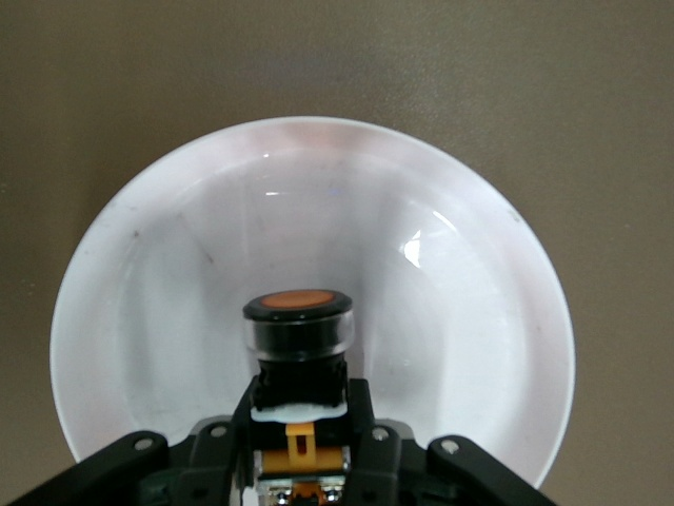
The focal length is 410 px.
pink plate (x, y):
159,317
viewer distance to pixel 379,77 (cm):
14.3
